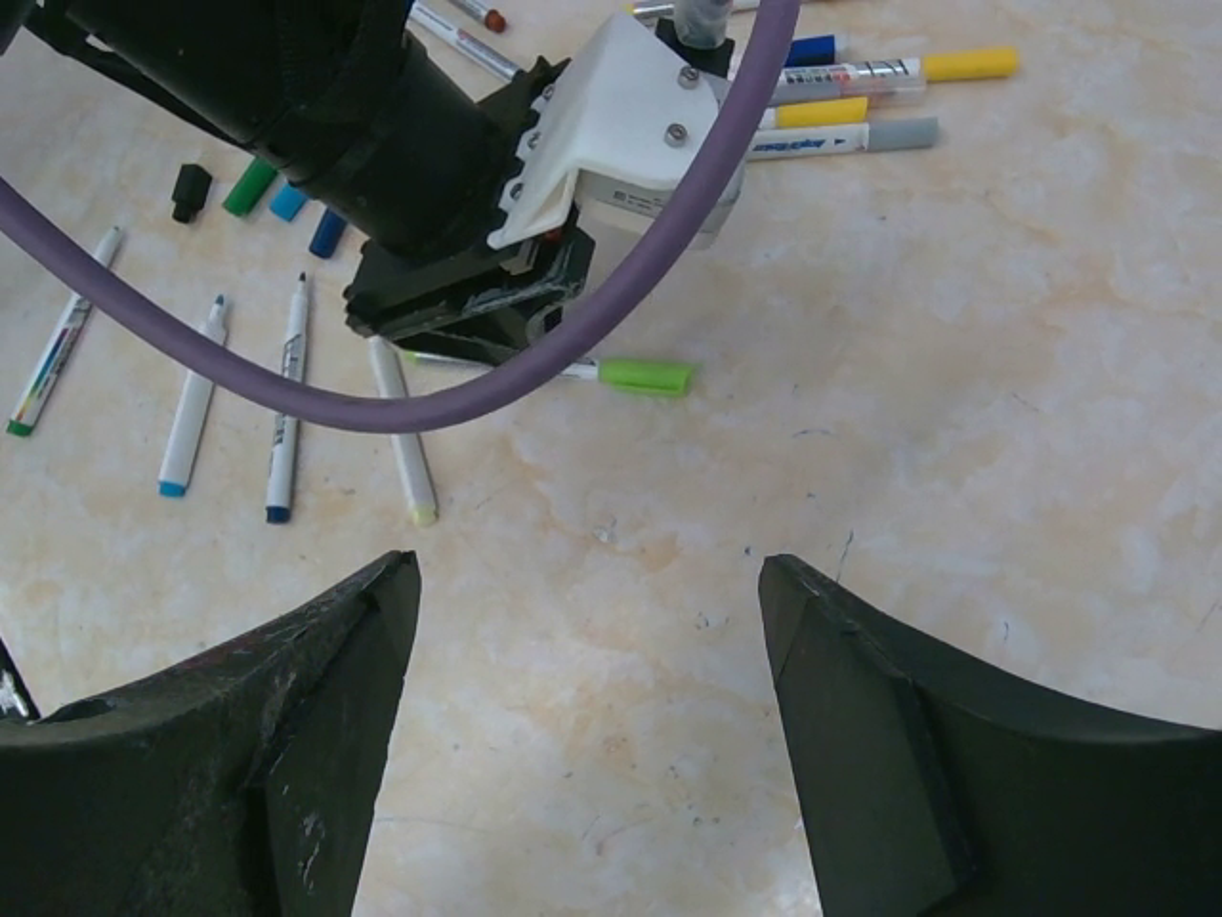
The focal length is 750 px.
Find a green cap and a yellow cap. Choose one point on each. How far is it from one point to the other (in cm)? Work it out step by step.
Green cap: at (638, 377), depth ~ 33.7 cm
Yellow cap: at (986, 62), depth ~ 34.3 cm
Gap in the image plane ~ 21.9 cm
Depth gap = 34.3 - 33.7 = 0.6 cm
Distance = sqrt(gap in the image plane**2 + depth gap**2) = sqrt(21.9**2 + 0.6**2) = 21.9 cm
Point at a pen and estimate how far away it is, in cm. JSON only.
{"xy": [65, 335], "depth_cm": 41.6}
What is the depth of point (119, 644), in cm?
36.6
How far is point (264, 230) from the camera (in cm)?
41.5
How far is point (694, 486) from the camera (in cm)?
32.9
